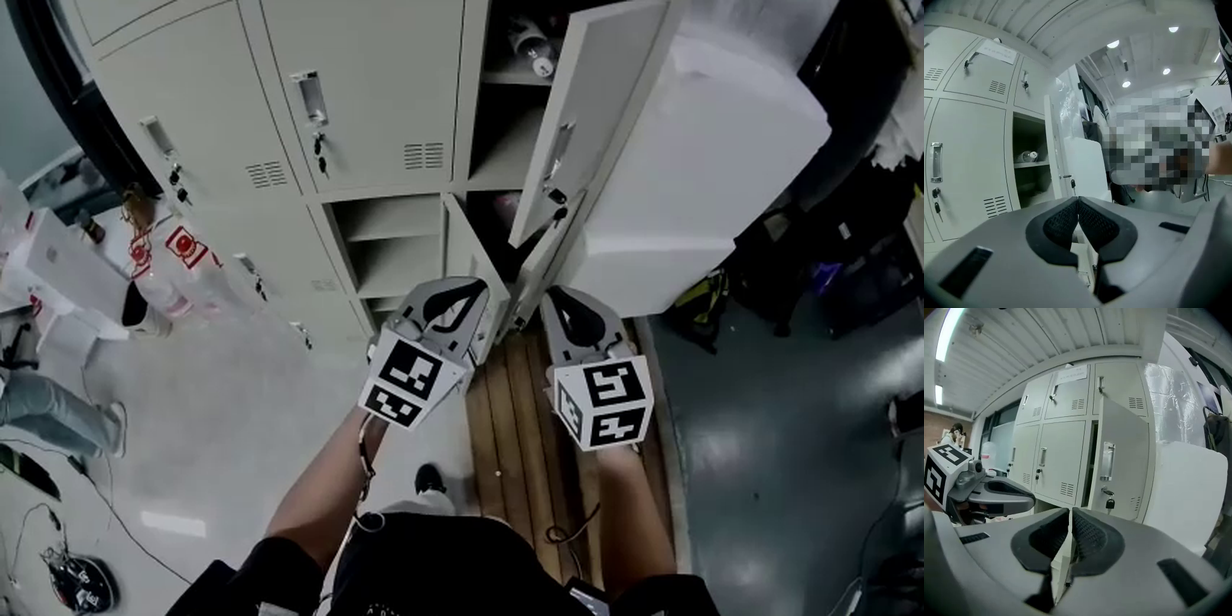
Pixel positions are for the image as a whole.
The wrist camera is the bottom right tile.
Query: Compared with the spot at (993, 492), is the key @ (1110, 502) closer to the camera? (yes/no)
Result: No
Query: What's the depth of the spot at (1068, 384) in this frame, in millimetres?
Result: I'd estimate 485 millimetres.
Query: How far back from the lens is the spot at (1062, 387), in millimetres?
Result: Its depth is about 498 millimetres.
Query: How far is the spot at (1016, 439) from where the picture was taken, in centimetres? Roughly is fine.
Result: Approximately 59 centimetres.
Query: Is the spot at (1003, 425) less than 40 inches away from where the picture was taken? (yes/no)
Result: No
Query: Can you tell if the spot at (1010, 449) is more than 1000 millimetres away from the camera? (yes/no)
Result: No
